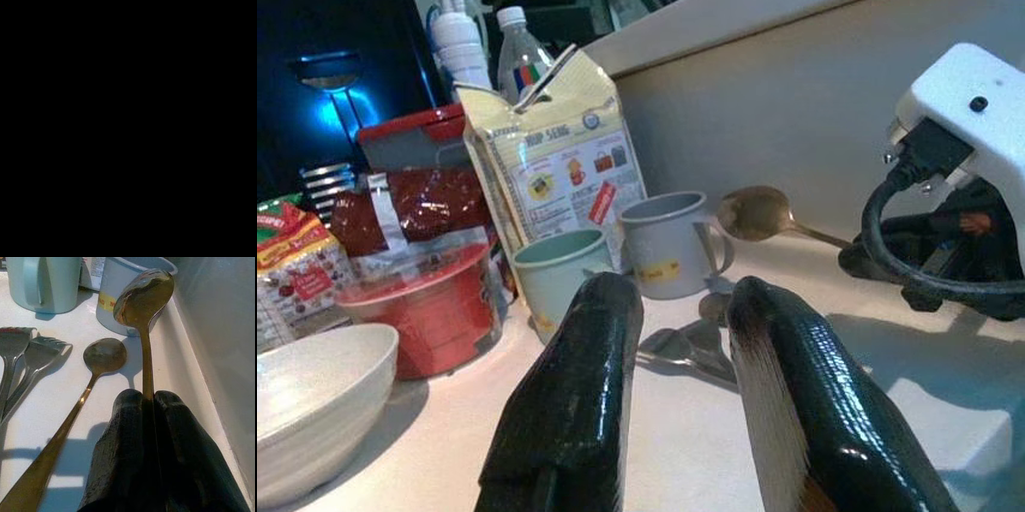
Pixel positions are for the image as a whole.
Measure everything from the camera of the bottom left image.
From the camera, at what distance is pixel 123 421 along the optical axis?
0.071 metres

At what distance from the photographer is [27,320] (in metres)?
0.224

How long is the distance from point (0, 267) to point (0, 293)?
6.6 centimetres

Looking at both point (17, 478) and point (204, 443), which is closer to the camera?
point (204, 443)

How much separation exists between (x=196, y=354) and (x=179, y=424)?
15.3 centimetres

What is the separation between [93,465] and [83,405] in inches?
4.09

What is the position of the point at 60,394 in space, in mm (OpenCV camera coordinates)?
(-51, 8, 165)

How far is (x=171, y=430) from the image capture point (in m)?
0.067

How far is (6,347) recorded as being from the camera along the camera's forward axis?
17.2 cm

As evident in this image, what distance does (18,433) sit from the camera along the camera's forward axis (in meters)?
0.134

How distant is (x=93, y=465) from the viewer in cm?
6.2

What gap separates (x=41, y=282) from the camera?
215mm

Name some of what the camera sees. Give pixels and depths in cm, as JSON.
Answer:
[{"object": "grey mug", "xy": [119, 280], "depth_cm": 21.0}]

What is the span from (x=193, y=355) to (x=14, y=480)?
0.546ft

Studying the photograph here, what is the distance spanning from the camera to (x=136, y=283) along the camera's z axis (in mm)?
145

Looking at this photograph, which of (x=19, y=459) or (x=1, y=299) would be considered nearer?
(x=19, y=459)

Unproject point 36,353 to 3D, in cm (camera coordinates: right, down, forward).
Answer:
(-7.6, -2.6, 17.8)

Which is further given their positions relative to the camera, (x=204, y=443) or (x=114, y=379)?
(x=114, y=379)
